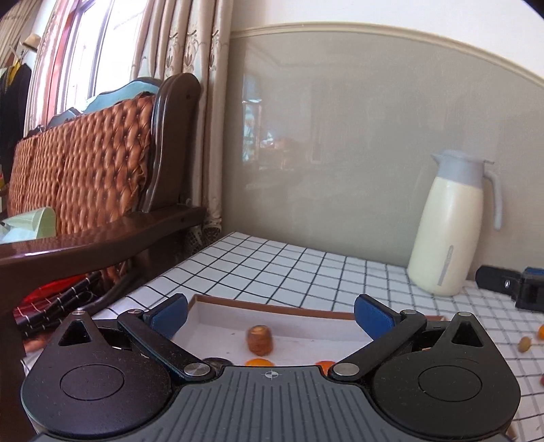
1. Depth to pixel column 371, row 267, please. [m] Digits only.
0.511
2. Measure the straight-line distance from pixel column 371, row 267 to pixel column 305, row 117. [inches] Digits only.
14.5
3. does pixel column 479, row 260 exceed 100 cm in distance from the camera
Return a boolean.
false
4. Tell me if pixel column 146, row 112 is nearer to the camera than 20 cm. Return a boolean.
false
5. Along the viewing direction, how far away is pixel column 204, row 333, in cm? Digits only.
28.8
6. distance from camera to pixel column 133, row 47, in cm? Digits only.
55.7
